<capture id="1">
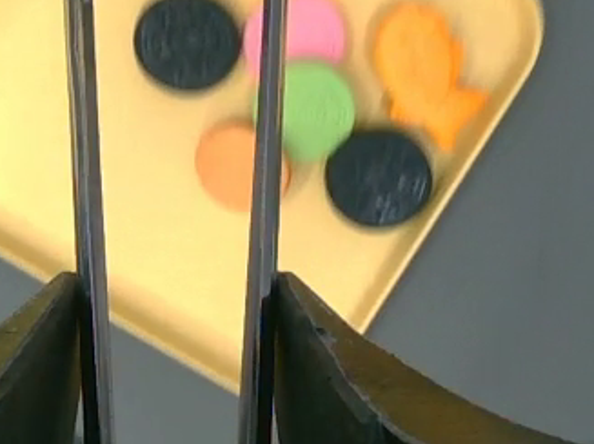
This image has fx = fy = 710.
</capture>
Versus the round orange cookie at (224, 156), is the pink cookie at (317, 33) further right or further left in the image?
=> Right
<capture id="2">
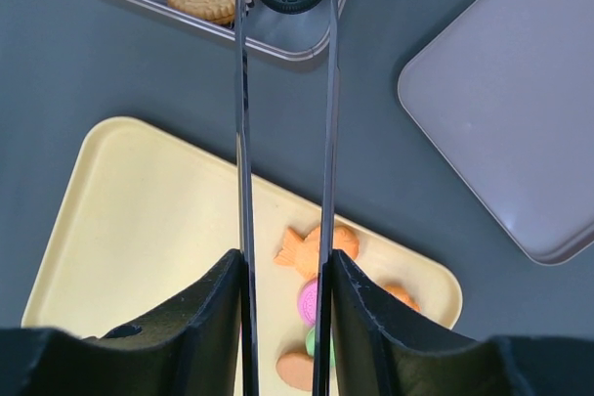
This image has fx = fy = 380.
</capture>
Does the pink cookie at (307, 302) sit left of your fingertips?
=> No
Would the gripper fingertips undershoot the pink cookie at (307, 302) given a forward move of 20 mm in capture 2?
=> Yes
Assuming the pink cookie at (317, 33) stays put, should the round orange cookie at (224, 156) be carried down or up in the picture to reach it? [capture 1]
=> Up
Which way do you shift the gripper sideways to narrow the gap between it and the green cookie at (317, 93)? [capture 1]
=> Right
